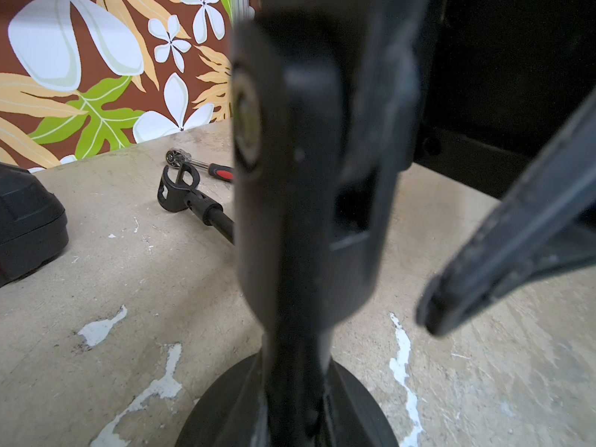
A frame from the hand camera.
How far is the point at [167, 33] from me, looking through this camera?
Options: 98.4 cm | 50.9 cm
50.9 cm
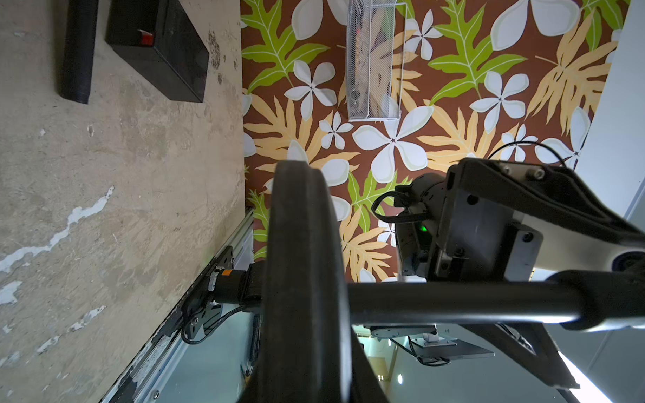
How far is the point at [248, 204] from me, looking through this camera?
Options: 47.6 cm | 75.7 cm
75.7 cm
